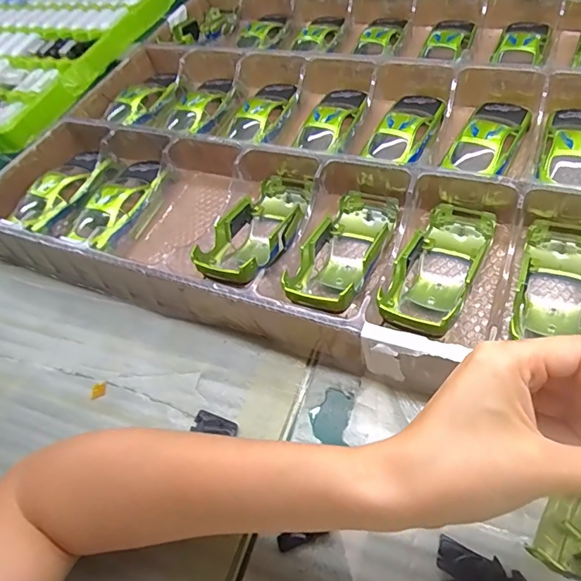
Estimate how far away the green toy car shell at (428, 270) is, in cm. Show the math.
Opposite edges: (460, 207), (404, 330)
Actual span ≈ 10.0 cm
Apparent span = sqrt((460 - 404)^2 + (330 - 207)^2) = 135 px
Focal length ≈ 450 px
Distance = focal length * actual span / apparent span = 450 * 10.0 / 135 = 33.3 cm
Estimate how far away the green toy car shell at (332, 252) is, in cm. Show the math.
Opposite edges: (379, 196), (305, 306)
Actual span ≈ 10.5 cm
Apparent span = sqrt((379 - 305)^2 + (306 - 196)^2) = 133 px
Distance = focal length * actual span / apparent span = 450 * 10.5 / 133 = 35.5 cm
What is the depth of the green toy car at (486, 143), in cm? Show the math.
Opposite edges: (508, 103), (469, 172)
Actual span ≈ 7.1 cm
Apparent span = sqrt((508 - 469)^2 + (172 - 103)^2) = 79 px
Distance = focal length * actual span / apparent span = 450 * 7.1 / 79 = 40.4 cm
